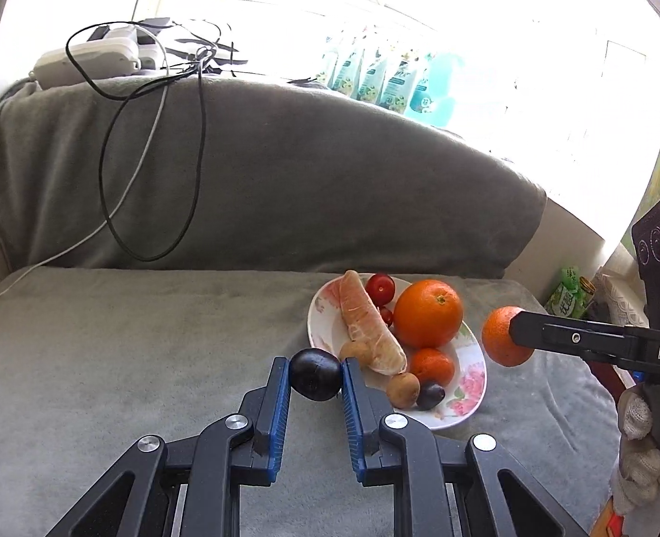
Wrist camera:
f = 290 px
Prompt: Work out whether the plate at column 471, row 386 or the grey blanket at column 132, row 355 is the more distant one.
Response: the plate

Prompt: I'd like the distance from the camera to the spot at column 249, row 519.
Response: 0.121 m

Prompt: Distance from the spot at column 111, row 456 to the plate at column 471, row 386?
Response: 0.292 m

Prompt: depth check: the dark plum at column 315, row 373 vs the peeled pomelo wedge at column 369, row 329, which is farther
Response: the peeled pomelo wedge

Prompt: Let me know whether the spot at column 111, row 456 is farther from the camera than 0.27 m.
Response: no

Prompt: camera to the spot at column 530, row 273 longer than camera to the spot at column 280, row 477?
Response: yes

